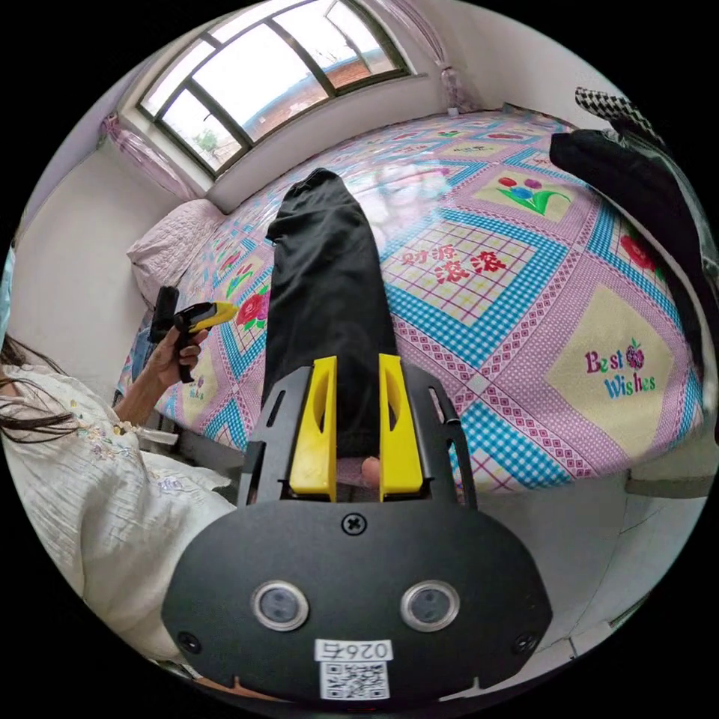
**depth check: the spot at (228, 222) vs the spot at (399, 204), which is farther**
the spot at (228, 222)

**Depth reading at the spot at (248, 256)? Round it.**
63 cm

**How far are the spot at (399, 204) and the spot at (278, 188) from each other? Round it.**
116 cm

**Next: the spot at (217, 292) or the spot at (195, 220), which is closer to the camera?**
the spot at (217, 292)

